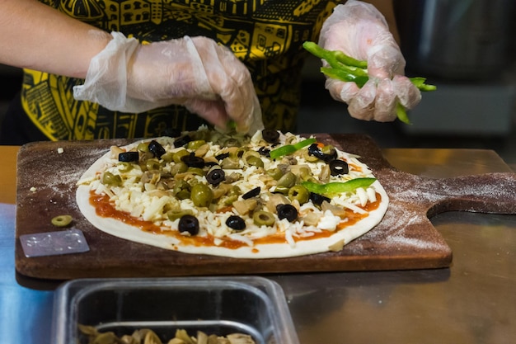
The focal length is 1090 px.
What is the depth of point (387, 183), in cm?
104.4
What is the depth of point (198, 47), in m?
1.011
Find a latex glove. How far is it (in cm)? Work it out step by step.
Position in the image: (174, 80)
Endpoints: (88, 68), (255, 91)
Size in the image = √((255 - 88)² + (91 - 68)²) = 169 px
Physical size ≈ 15.5 cm
Depth = focal length × physical size / size in the image = 1090 × 15.5 / 169 = 100.0 cm
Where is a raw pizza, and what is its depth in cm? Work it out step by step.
Position in the image: (232, 194)
Endpoints: (77, 191), (386, 199)
Size in the image = √((386 - 77)² + (199 - 191)²) = 309 px
Physical size ≈ 28.0 cm
Depth = focal length × physical size / size in the image = 1090 × 28.0 / 309 = 98.8 cm
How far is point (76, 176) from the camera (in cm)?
102.1
